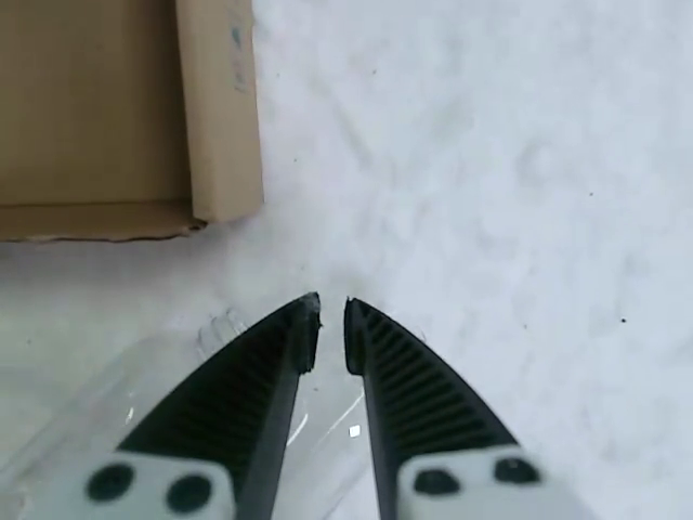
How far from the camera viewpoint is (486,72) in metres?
0.152

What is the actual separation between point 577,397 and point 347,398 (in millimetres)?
80

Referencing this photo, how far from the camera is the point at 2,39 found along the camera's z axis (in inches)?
6.16

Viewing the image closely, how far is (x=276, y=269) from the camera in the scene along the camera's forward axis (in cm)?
16.7

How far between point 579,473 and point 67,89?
21.9 cm

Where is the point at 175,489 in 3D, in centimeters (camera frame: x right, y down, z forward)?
(-2.8, 3.5, 7.5)

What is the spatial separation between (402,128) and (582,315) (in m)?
0.087

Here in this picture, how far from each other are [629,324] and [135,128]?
0.176 meters

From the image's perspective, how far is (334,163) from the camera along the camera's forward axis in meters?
0.160

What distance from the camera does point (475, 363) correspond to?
0.170 meters

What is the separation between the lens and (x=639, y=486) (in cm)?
17.6

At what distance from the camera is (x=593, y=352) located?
16.8 centimetres

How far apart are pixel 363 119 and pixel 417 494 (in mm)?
115

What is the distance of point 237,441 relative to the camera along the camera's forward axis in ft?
0.287

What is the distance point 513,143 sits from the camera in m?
0.156

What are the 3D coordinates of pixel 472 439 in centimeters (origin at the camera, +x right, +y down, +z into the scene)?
(2.1, 3.2, 8.8)

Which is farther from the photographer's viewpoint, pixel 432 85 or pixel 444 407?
pixel 432 85

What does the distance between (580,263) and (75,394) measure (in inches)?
7.22

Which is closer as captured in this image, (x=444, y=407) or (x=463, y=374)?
(x=444, y=407)

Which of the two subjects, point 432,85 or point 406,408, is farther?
point 432,85

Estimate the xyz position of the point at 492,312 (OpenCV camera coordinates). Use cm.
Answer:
(4.7, 1.8, 16.6)
